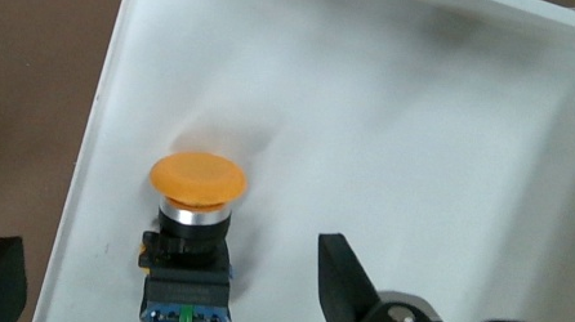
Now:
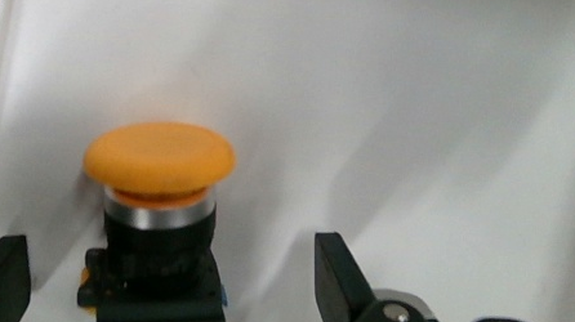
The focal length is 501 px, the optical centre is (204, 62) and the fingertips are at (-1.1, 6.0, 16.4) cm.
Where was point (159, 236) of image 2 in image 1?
[192, 229]
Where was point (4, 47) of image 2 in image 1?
[103, 96]
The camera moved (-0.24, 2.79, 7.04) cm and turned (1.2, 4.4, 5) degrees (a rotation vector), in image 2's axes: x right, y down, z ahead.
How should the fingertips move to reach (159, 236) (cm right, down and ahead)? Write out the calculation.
Same point in image 1: (192, 229)
Lens distortion: small
With the camera's turn undone = (192, 229) rotated by (-1.2, -4.4, -5) degrees = (168, 243)
Disparity in x = 168 - 159 = 9 px, too small to triangulate
Depth by eye ~ 12.9 cm
Right of the camera = (x - centre x) * depth / focal length = (159 - 204) * 12.9 / 501 = -1.2 cm
Down from the camera = (y - centre y) * depth / focal length = (236 - 62) * 12.9 / 501 = 4.5 cm
From the fingertips = (right, down, depth) - fingertips = (-1.2, 4.5, 12.9) - (-1.1, 6.0, 16.4) = (-0.1, -1.5, -3.5) cm
Between the fingers? no
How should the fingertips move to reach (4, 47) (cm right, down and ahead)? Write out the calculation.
Same point in image 1: (103, 96)
Lens distortion: small
With the camera's turn undone = (103, 96) rotated by (-1.2, -4.4, -5) degrees = (66, 118)
Disparity in y = 118 - 47 = 71 px
Pixels from centre = 118 - 62 = 56 px
Depth = (focal length * move down - pixels from centre * move ahead) / disparity = (501 * 2.79 - 56 * 7.04) / 71 = (1397.79 - 394.24) / 71 = 1003.55 / 71 = 14.1 cm
Right of the camera = (x - centre x) * depth / focal length = (4 - 204) * 14.1 / 501 = -5.6 cm
Down from the camera = (y - centre y) * depth / focal length = (47 - 62) * 14.1 / 501 = -0.4 cm
From the fingertips = (right, down, depth) - fingertips = (-5.6, -0.4, 14.1) - (-1.1, 6.0, 16.4) = (-4.5, -6.4, -2.3) cm
Between the fingers? no
